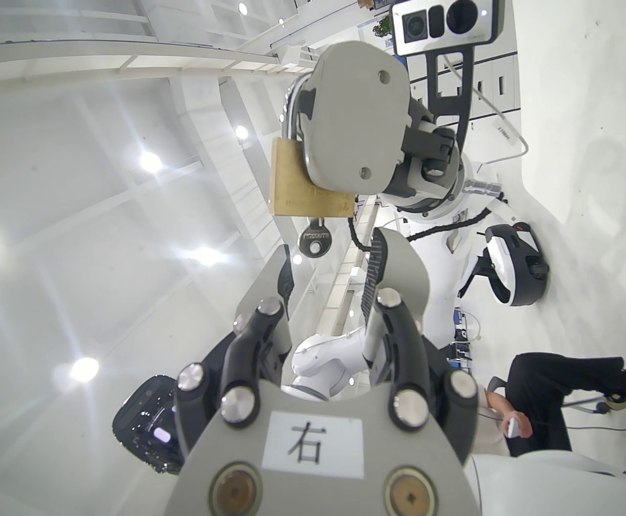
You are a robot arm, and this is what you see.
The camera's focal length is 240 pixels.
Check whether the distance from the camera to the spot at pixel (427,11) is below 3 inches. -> No.
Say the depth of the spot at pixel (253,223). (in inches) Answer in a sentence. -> Relative to the camera, the spot at pixel (253,223) sits at a depth of 159.9 inches.
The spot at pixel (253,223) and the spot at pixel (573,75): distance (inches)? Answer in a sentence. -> The estimated distance from the spot at pixel (573,75) to the spot at pixel (253,223) is 160.3 inches.
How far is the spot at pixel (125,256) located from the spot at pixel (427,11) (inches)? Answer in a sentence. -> The direct distance between the spot at pixel (125,256) and the spot at pixel (427,11) works out to 128.2 inches.
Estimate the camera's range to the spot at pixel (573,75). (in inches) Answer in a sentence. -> The range from the camera to the spot at pixel (573,75) is 9.9 inches.
